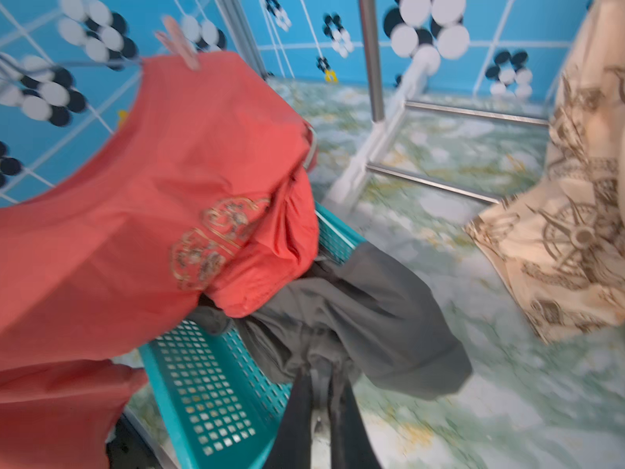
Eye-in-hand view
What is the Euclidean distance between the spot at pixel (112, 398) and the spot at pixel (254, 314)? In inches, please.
About 6.8 in.
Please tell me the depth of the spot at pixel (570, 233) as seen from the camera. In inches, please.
About 11.8 in.
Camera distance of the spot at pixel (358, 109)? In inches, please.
About 22.6 in.
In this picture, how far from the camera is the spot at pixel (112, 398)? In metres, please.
About 0.289 m.
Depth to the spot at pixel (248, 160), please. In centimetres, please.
About 31.5 cm.
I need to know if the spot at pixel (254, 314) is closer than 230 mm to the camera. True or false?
False.
